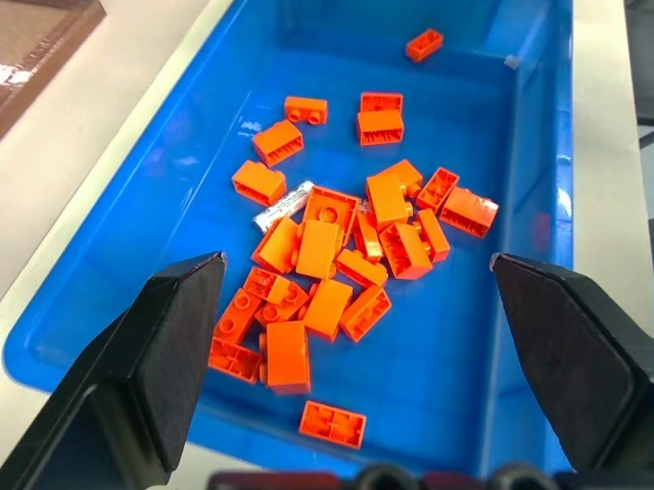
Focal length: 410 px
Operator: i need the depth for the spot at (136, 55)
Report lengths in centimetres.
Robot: 35.0 centimetres
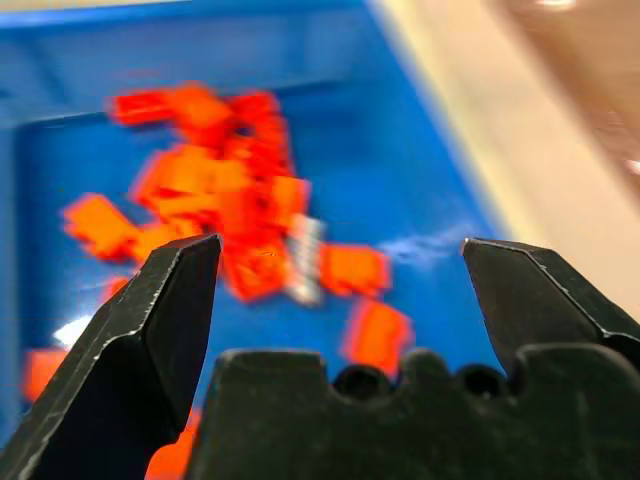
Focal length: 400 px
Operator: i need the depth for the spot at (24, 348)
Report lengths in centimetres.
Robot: 17.8 centimetres
